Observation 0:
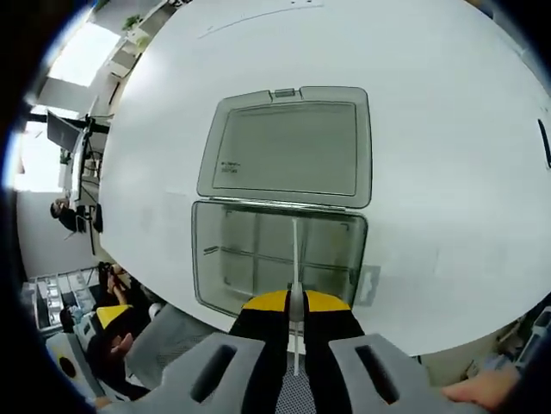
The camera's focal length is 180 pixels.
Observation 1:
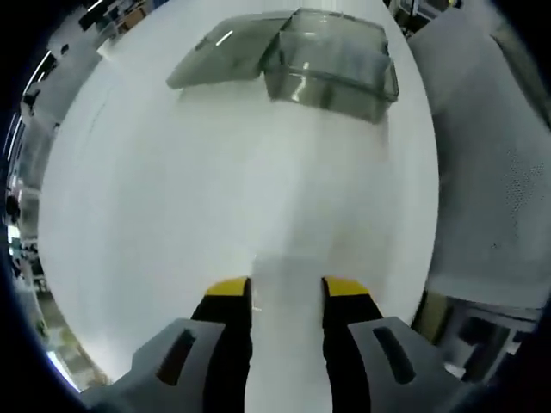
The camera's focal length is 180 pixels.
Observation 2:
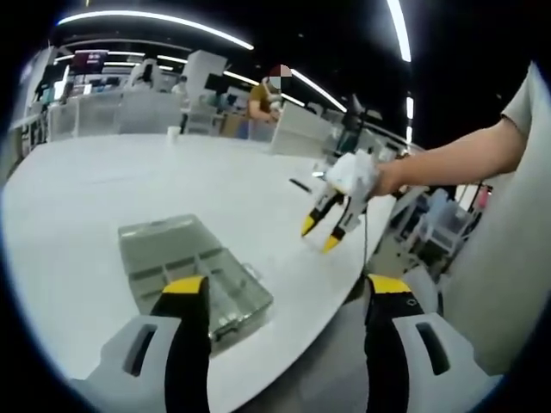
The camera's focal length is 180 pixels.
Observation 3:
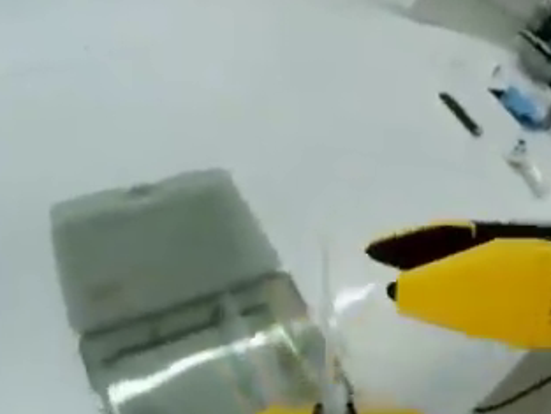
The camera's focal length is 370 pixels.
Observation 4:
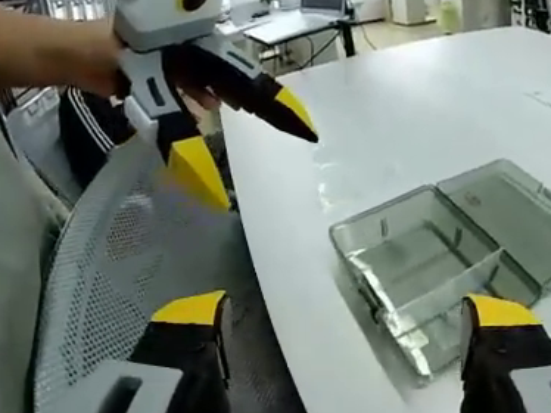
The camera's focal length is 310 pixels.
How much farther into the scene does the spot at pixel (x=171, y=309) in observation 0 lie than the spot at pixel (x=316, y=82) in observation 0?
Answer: ~7.3 centimetres.
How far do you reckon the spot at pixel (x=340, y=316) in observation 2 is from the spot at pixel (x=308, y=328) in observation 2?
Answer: ~7.4 centimetres.
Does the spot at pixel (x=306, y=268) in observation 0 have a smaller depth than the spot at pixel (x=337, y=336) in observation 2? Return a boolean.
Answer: True
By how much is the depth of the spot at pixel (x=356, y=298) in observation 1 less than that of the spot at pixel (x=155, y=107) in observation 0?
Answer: 18.0 centimetres.
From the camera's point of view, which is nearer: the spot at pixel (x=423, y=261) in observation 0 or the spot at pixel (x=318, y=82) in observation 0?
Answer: The spot at pixel (x=423, y=261) in observation 0.
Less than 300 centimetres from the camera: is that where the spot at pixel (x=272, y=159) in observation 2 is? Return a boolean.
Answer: True
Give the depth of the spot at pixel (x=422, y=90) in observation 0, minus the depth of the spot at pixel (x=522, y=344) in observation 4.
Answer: 7.9 centimetres.
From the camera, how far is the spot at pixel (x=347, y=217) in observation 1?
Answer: ~14.1 centimetres.
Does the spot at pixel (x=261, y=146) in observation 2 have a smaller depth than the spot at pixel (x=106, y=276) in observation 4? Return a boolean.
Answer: False
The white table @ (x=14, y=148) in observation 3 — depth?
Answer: ~32.4 centimetres.
